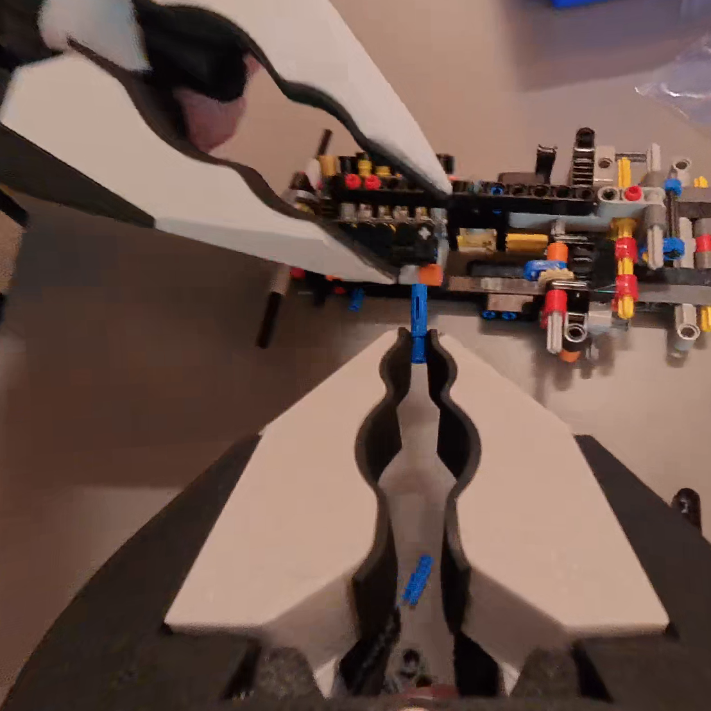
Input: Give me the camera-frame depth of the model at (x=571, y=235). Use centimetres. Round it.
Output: about 18 centimetres
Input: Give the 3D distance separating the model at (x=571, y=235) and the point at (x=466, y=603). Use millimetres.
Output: about 154 millimetres
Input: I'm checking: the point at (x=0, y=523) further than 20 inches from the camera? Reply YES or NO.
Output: NO
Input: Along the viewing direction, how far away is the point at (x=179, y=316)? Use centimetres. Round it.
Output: about 25 centimetres
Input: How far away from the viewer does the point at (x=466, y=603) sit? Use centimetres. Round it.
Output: about 7 centimetres
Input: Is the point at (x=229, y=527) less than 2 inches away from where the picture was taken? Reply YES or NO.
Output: NO
